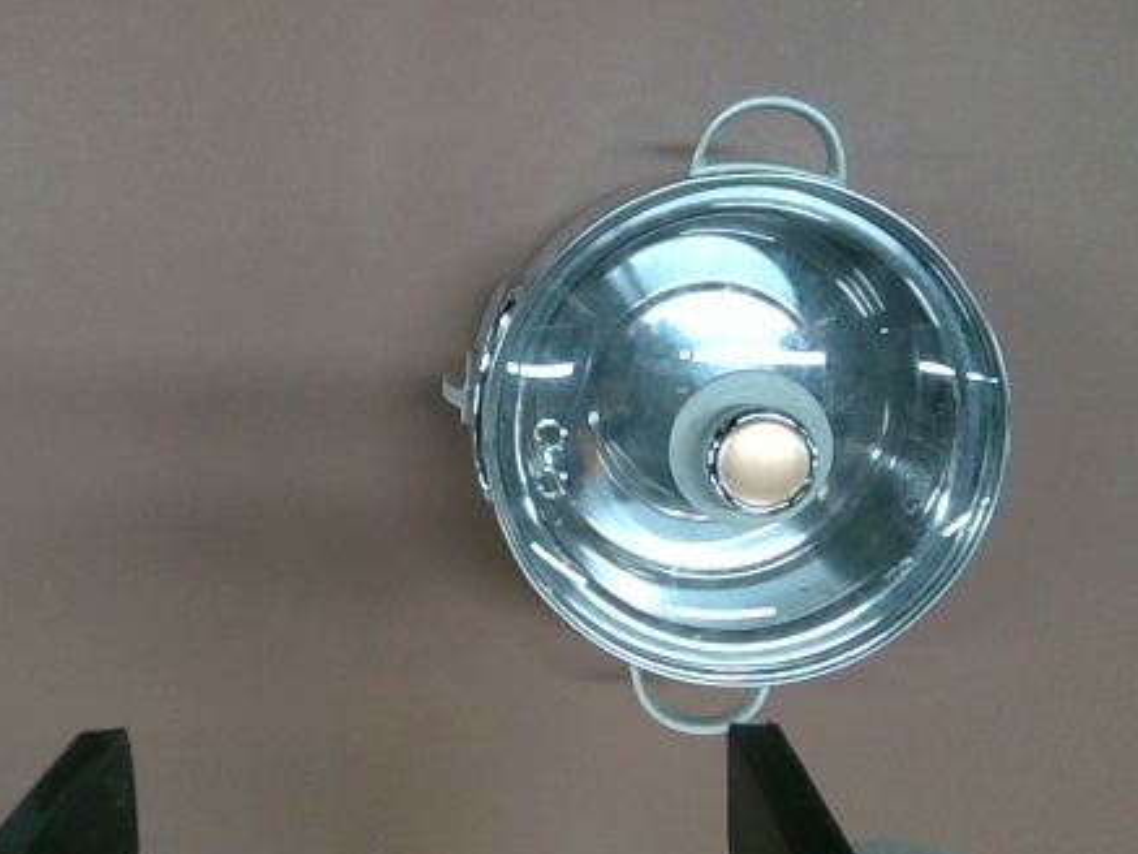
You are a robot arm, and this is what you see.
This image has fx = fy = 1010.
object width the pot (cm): 24.0
